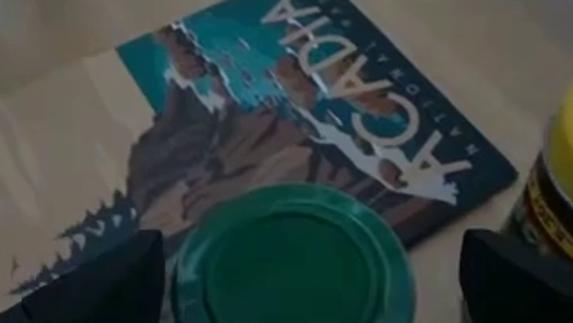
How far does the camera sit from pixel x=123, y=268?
I'd estimate 85 millimetres.

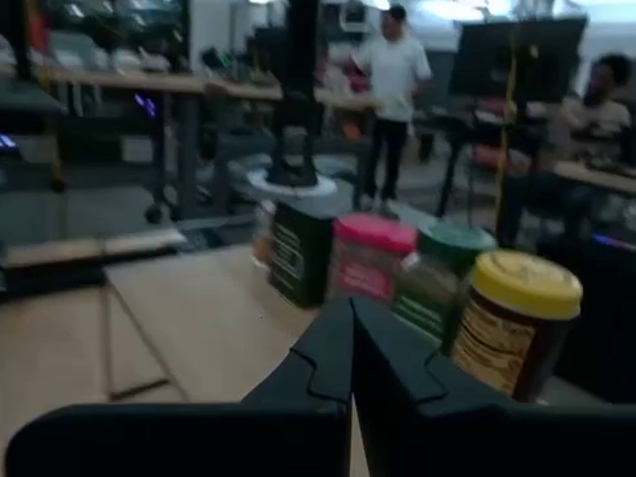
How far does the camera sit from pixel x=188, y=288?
I'd estimate 368 millimetres.

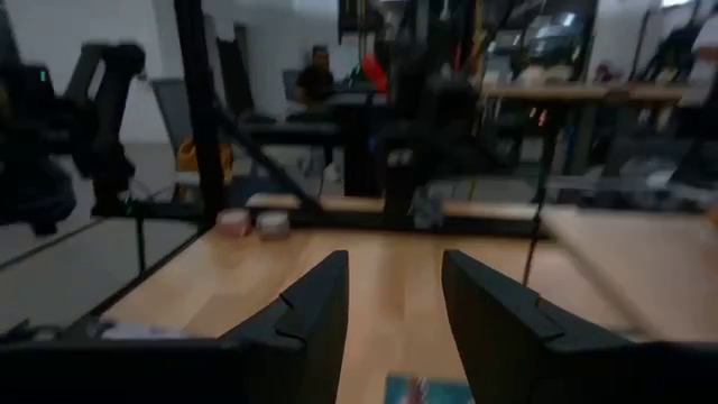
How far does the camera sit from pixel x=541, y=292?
I'd estimate 507 millimetres.

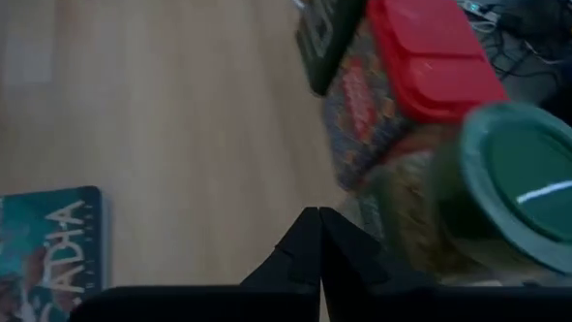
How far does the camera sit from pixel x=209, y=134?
I'd estimate 347 millimetres.

